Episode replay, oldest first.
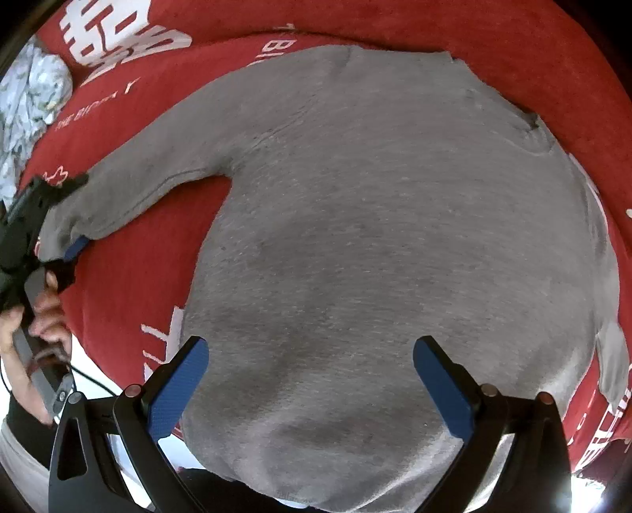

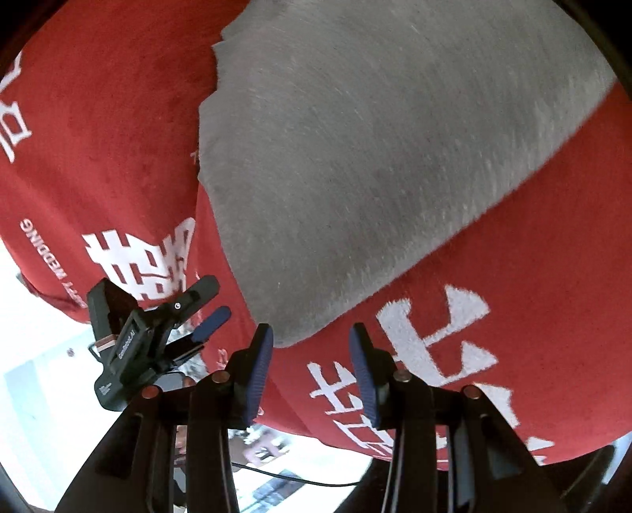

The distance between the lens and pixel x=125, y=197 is 284 mm.
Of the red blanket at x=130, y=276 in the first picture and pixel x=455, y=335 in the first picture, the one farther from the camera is the red blanket at x=130, y=276 in the first picture.
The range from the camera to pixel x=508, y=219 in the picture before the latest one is 112 mm.
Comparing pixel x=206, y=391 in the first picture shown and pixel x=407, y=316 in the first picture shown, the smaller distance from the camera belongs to pixel x=407, y=316 in the first picture shown.
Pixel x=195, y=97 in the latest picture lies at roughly 219 mm from the camera.
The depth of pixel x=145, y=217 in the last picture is 340 mm.
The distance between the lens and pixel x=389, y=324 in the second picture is 143 mm.
